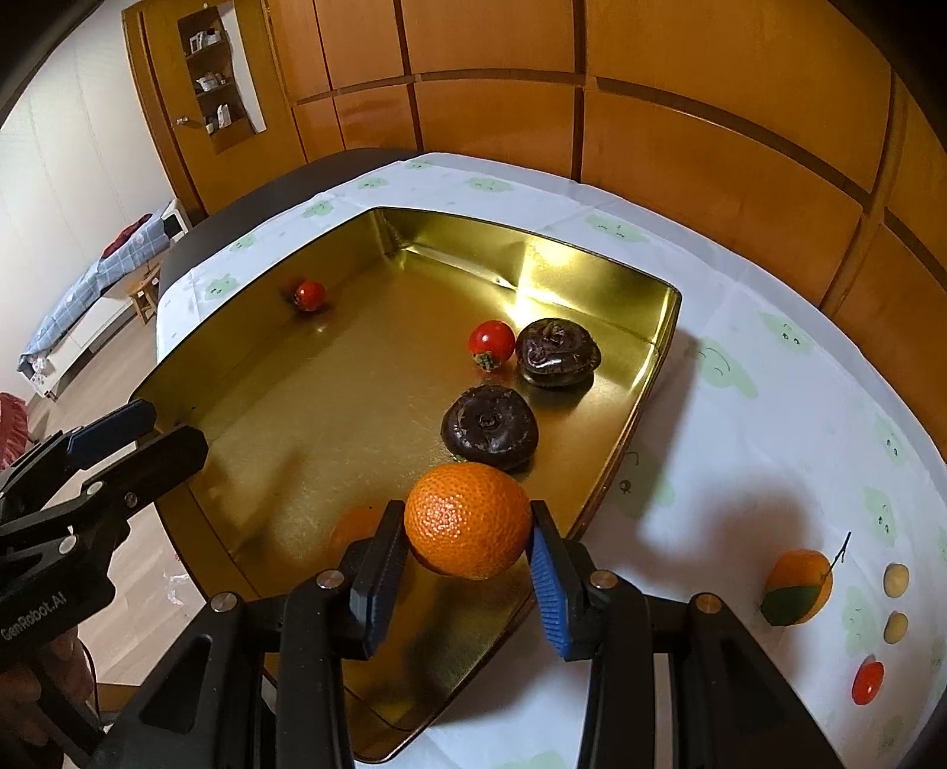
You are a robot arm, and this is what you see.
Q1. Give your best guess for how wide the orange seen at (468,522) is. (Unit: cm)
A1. 3.6 centimeters

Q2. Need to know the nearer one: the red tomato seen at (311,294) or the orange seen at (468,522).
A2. The orange

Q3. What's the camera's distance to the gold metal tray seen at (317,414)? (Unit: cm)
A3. 21.9 centimeters

